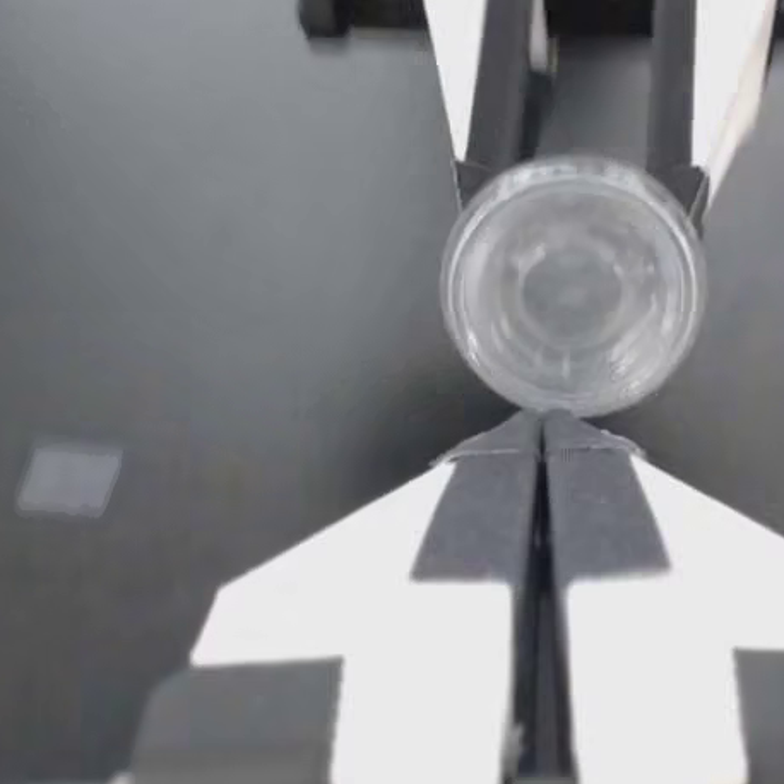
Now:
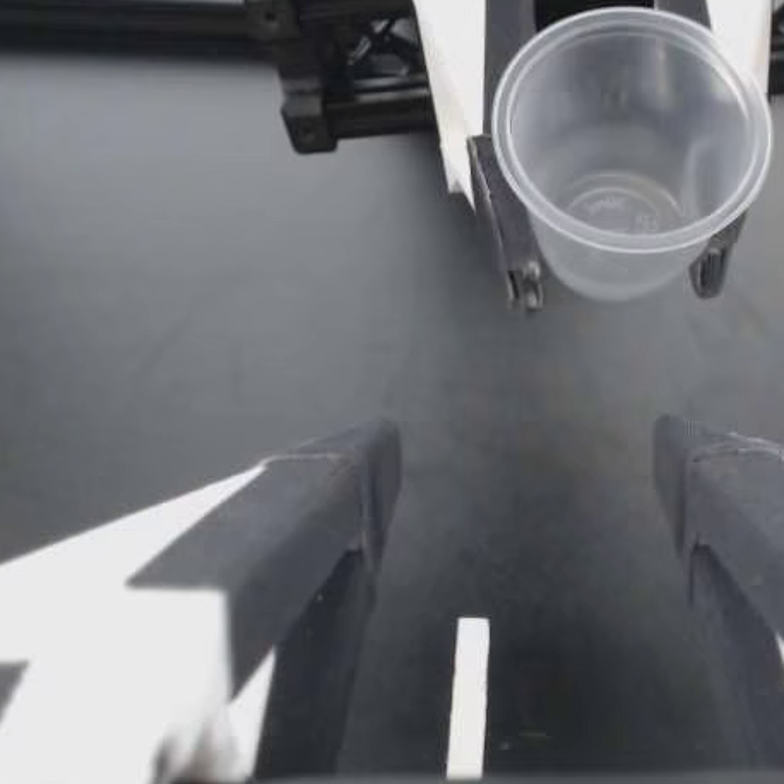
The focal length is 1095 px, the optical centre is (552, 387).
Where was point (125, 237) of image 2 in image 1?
[114, 77]
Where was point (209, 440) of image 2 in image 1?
[199, 325]
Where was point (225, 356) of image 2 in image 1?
[220, 227]
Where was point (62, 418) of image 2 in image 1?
[38, 288]
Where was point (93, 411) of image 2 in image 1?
[72, 282]
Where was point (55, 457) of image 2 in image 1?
[29, 333]
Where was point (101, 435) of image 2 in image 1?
[81, 311]
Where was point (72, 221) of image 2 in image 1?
[56, 55]
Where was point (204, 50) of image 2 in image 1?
out of view
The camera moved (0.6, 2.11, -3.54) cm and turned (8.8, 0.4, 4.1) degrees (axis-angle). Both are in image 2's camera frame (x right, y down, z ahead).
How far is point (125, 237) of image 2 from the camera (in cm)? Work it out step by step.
Same point in image 1: (114, 77)
Lens distortion: small
With the camera's turn undone = (114, 77) rotated by (-8.8, -0.4, -4.1) degrees = (103, 283)
Disparity in y = 283 - 237 = 46 px
Pixels from centre = 283 - 387 = -104 px
Depth = (focal length × move down - pixels from centre × move ahead) / disparity = (1095 × 2.11 - (-104) × (-3.54)) / 46 = (2310.45 - 368.16) / 46 = 1942.29 / 46 = 42.2 cm
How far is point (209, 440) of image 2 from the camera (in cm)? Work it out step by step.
Same point in image 1: (199, 325)
Lens distortion: small
With the camera's turn undone = (199, 325) rotated by (-8.8, -0.4, -4.1) degrees = (191, 519)
Disparity in y = 519 - 440 = 79 px
Pixels from centre = 519 - 387 = 132 px
Depth = (focal length × move down - pixels from centre × move ahead) / disparity = (1095 × 2.11 - 132 × (-3.54)) / 79 = (2310.45 - (-467.28)) / 79 = 2777.73 / 79 = 35.2 cm
